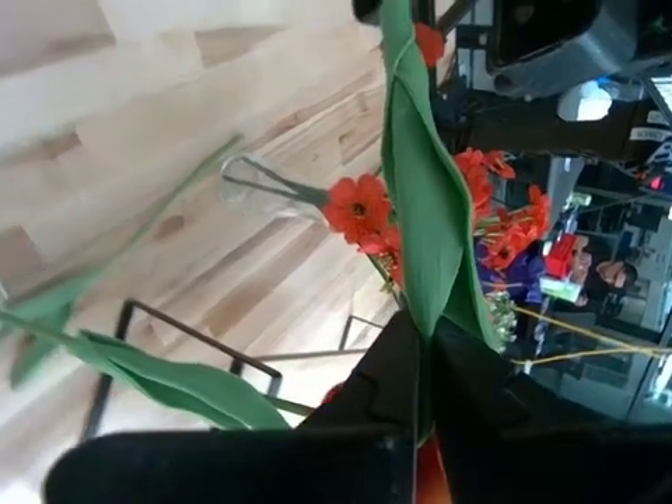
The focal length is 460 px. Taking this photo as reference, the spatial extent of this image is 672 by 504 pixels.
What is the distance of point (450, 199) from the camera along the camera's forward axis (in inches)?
4.20

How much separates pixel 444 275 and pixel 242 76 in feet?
1.357

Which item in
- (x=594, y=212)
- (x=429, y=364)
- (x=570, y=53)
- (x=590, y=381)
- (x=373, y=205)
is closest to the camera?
(x=429, y=364)

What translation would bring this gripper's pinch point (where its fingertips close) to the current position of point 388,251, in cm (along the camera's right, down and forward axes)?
(0.7, -1.9, 14.0)

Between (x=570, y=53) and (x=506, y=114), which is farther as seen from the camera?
(x=506, y=114)

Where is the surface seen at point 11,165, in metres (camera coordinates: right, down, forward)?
(-0.217, -0.058, 0.328)

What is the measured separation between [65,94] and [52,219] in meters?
0.090

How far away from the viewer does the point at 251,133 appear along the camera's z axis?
0.487 m

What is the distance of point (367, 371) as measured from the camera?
0.073m

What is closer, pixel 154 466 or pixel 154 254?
pixel 154 466

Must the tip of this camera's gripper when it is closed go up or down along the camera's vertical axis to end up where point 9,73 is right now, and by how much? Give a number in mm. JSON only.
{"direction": "up", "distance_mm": 133}

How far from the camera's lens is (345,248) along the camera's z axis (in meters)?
0.689

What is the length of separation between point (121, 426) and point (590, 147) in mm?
590

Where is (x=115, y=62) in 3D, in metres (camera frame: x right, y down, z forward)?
(-0.166, -0.144, 0.361)

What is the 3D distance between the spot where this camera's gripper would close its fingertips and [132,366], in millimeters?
151

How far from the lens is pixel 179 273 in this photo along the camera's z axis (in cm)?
46.2

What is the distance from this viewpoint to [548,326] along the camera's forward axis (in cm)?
307.3

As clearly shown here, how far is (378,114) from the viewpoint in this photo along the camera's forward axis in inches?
26.32

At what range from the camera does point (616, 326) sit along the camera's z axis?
3.580m

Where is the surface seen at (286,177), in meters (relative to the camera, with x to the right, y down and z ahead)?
(-0.057, -0.089, 0.548)

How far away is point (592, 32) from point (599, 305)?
4074mm

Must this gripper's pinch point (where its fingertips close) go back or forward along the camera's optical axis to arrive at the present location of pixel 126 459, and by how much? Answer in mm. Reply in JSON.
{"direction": "back", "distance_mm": 71}

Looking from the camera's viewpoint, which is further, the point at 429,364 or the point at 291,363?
the point at 291,363

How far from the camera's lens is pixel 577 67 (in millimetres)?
180

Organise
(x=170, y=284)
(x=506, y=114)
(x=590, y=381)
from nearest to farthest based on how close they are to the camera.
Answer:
1. (x=170, y=284)
2. (x=506, y=114)
3. (x=590, y=381)

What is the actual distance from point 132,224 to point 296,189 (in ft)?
0.484

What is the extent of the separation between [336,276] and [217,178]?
10.93 inches
